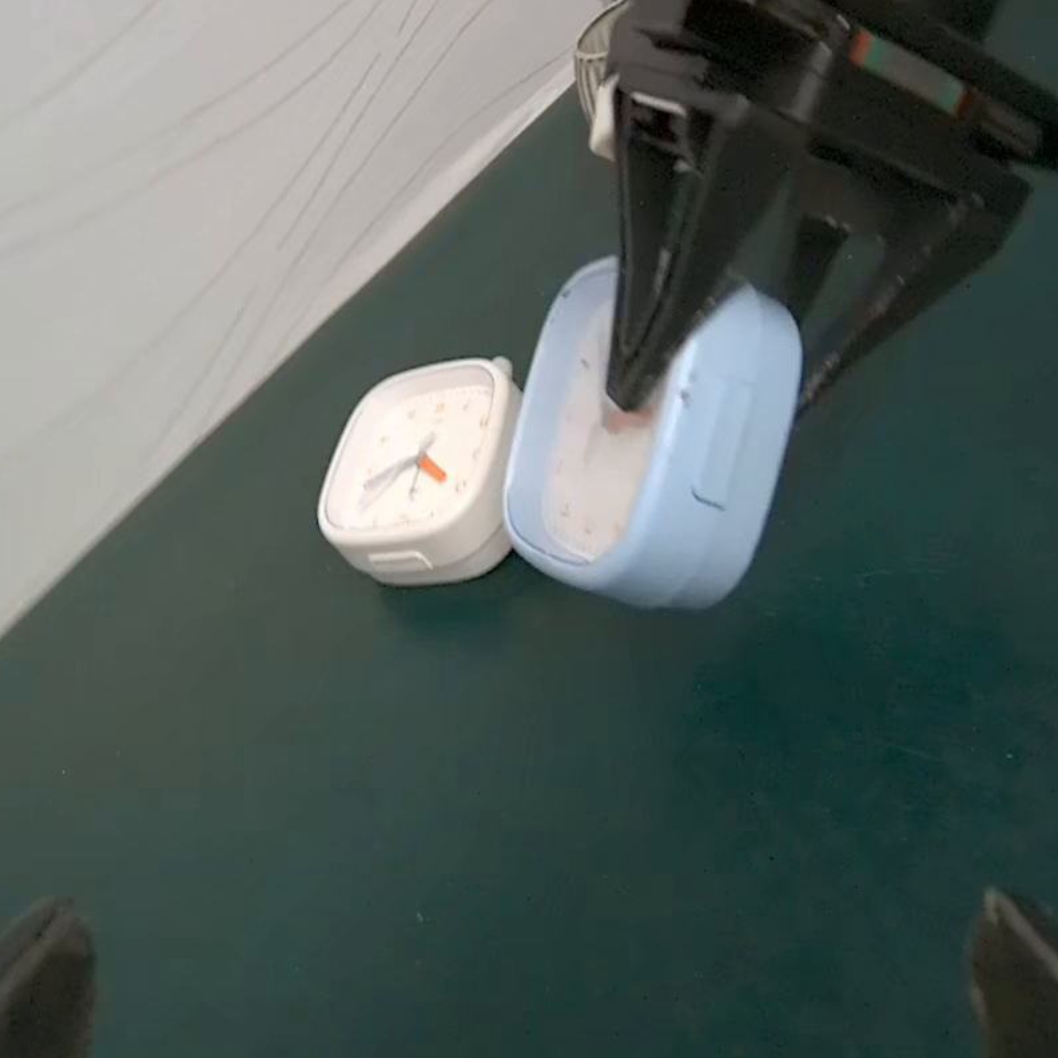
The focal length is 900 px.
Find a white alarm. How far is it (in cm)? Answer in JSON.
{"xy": [414, 525], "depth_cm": 36.1}
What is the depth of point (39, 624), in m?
0.523
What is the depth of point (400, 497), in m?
0.377
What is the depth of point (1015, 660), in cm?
25.4
